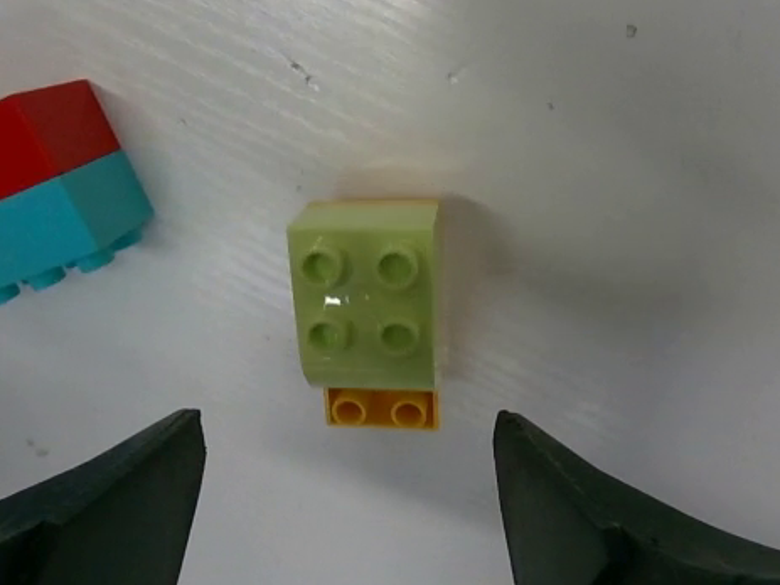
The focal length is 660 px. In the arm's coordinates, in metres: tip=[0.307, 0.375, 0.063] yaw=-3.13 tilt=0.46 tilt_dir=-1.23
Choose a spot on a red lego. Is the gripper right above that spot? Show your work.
Red lego: at (29, 137)
Spot straight below the gripper: (356, 400)
Offset right in the picture ≈ -0.074 m
Offset up in the picture ≈ 0.060 m
Picture right, in the arm's axes = (cos(yaw), sin(yaw)) = (cos(-3.13), sin(-3.13)) = (-1.000, -0.012)
Picture up, in the arm's axes = (-sin(yaw), cos(yaw)) = (0.012, -1.000)
Move = offset right × picture right + offset up × picture up = -0.074 × (-1.000, -0.012) + 0.060 × (0.012, -1.000) = (0.075, -0.059) m
Goal = tip + move = (0.307, 0.375) + (0.075, -0.059) = (0.382, 0.316) m
Distance to move = √(0.075² + (-0.059)²) = 0.095 m
Lined up (within 0.02 m)? 0.095 ≥ 0.02, so no
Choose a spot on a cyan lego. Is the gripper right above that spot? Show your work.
Cyan lego: at (74, 220)
Spot straight below the gripper: (356, 400)
Offset right in the picture ≈ -0.068 m
Offset up in the picture ≈ 0.041 m
Picture right, in the arm's axes = (cos(yaw), sin(yaw)) = (cos(-3.13), sin(-3.13)) = (-1.000, -0.012)
Picture up, in the arm's axes = (-sin(yaw), cos(yaw)) = (0.012, -1.000)
Move = offset right × picture right + offset up × picture up = -0.068 × (-1.000, -0.012) + 0.041 × (0.012, -1.000) = (0.068, -0.040) m
Goal = tip + move = (0.307, 0.375) + (0.068, -0.040) = (0.375, 0.335) m
Distance to move = √(0.068² + (-0.040)²) = 0.079 m
Lined up (within 0.02 m)? 0.079 ≥ 0.02, so no
